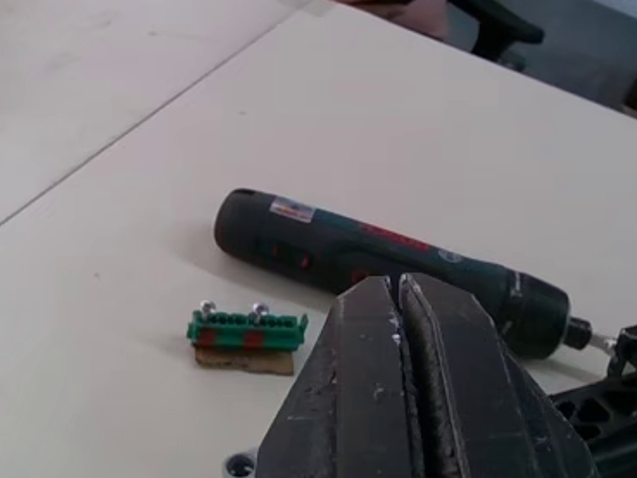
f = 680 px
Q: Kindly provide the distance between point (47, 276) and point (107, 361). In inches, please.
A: approximately 2.1 in
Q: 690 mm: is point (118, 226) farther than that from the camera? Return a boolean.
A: false
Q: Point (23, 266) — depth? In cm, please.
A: approximately 29.0 cm
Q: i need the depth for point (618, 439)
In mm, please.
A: approximately 174 mm
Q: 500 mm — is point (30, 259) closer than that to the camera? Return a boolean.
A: true
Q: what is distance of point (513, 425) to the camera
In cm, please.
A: approximately 6.3 cm
